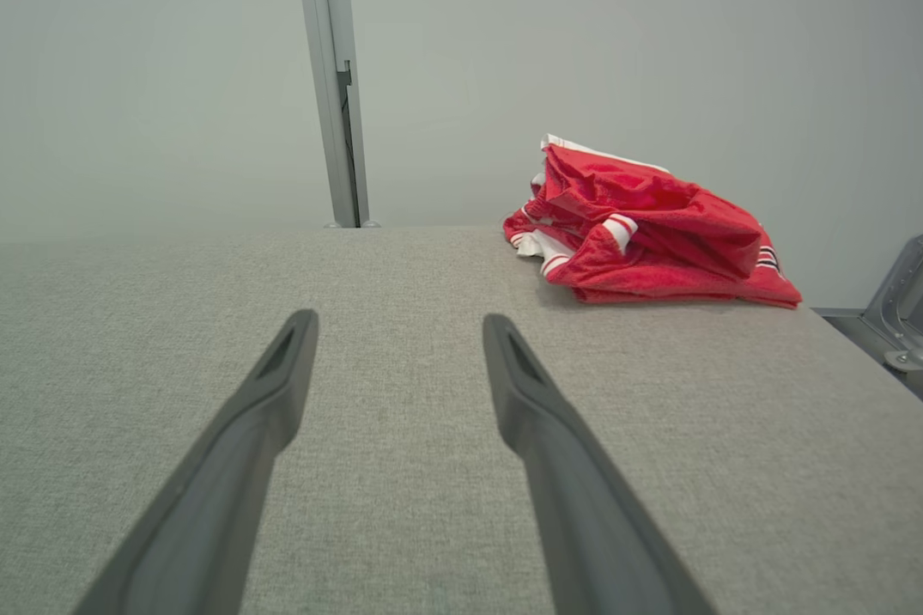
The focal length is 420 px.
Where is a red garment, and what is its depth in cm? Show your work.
Location: (637, 238)
Edge pixels: (641, 300), (676, 179)
Span in pixels = √((676 − 641)² + (300 − 179)²) = 126 px
Physical span ≈ 9.5 cm
Depth = focal length × physical span / span in pixels = 420 × 9.5 / 126 = 31.7 cm
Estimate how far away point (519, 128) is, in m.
0.669
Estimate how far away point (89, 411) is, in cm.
24.2
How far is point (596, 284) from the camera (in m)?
0.294
